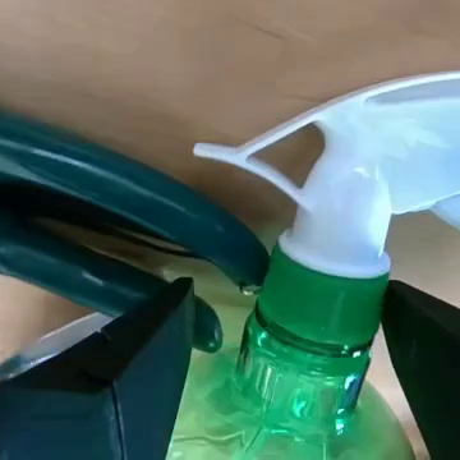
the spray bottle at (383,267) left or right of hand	Right
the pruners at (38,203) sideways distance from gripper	Left 7 cm
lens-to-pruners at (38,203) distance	11 cm
